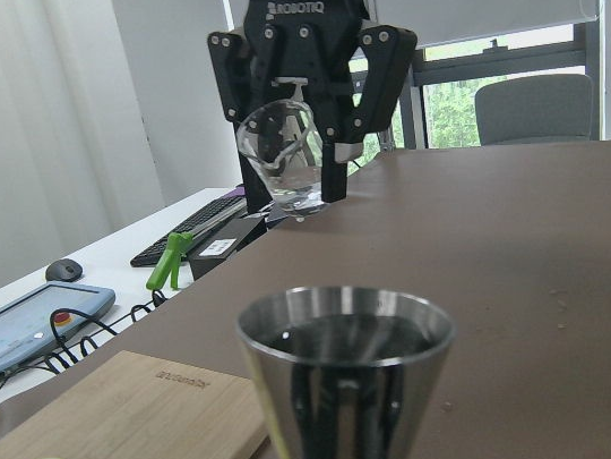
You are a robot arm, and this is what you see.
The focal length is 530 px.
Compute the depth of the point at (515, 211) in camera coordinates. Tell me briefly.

0.88 m or so.

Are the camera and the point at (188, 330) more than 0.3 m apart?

Yes.

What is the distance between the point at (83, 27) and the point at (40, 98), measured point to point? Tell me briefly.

Around 0.40 m, point to point.

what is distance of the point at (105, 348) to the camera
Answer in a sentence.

It's 0.67 m away.

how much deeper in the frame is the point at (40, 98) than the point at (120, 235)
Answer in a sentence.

That's about 0.93 m.

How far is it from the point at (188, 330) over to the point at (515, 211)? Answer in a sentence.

My estimate is 0.56 m.

